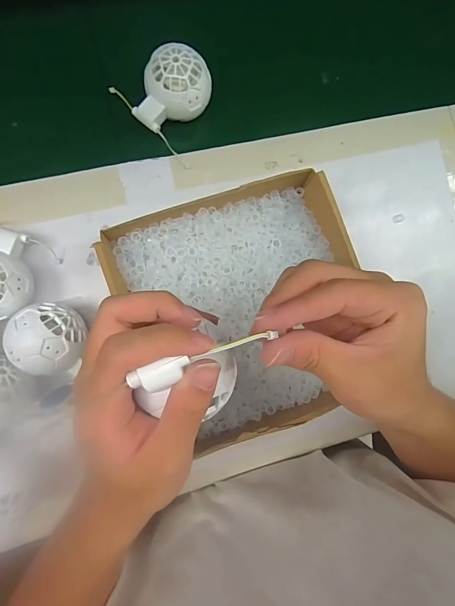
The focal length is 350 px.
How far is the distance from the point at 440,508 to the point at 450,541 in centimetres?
4.0

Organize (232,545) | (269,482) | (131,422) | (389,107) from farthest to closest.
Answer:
(389,107) → (269,482) → (232,545) → (131,422)

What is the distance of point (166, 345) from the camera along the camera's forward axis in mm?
154

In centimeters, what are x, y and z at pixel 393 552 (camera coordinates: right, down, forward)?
(10.5, 15.6, 21.1)

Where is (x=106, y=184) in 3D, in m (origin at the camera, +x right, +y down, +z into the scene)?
(-0.119, -0.118, 0.352)

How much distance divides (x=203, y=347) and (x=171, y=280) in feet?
0.552

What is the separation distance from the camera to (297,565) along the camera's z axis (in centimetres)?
22.8

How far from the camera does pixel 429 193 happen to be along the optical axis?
1.263 feet

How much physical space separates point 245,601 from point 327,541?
6.5 centimetres

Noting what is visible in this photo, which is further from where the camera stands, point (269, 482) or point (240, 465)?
point (240, 465)

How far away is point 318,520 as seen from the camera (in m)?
0.252

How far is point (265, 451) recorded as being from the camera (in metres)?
0.374

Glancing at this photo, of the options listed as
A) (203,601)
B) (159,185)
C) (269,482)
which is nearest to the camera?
(203,601)

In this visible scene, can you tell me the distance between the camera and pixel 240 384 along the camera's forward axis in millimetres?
331

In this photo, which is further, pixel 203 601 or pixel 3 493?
pixel 3 493

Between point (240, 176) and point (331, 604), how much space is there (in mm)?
358

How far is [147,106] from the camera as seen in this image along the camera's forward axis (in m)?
0.339

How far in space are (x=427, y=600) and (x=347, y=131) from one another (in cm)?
40.4

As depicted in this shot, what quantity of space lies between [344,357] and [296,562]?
0.156 metres

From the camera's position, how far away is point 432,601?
179mm

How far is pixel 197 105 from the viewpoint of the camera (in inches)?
13.45

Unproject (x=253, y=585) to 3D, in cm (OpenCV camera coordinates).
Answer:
(1.8, 18.8, 22.9)

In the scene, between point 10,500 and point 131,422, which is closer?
point 131,422
